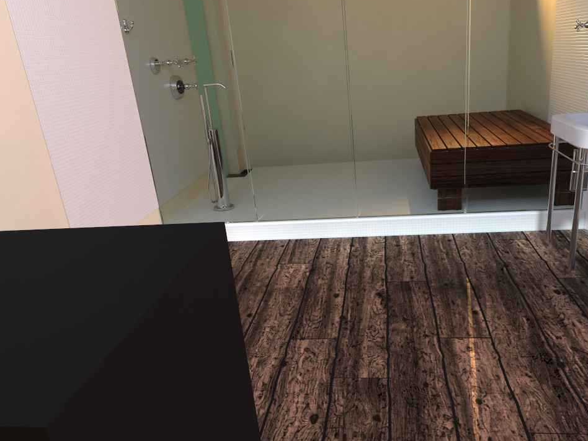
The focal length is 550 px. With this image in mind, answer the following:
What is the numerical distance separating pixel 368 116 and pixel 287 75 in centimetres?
55

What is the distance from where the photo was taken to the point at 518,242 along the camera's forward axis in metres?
3.27

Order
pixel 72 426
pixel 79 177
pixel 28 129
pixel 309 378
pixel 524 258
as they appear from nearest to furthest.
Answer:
1. pixel 72 426
2. pixel 309 378
3. pixel 28 129
4. pixel 79 177
5. pixel 524 258

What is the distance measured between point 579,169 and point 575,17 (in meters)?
1.02

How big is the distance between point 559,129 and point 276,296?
1.66 m

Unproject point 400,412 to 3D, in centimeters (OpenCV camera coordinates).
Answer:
(37, 66, 187)

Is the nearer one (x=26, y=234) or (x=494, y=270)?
(x=26, y=234)

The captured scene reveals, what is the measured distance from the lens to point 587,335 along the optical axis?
2221mm

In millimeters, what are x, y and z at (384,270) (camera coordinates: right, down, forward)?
(504, 277, 3055)

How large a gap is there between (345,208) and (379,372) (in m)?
1.63

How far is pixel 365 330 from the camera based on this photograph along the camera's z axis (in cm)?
243

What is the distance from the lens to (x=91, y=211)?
2.93m

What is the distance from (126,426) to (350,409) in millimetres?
1165

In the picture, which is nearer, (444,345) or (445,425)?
(445,425)

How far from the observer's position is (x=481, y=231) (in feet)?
11.5

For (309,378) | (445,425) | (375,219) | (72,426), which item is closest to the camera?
(72,426)

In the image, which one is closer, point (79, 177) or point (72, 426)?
point (72, 426)

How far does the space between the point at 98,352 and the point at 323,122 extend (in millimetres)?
2738

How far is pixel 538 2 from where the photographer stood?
305 centimetres

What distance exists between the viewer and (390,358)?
2197 mm

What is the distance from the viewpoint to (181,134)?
359 centimetres

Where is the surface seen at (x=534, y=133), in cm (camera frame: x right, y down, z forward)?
(143, -51, 327)

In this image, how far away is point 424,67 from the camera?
128 inches
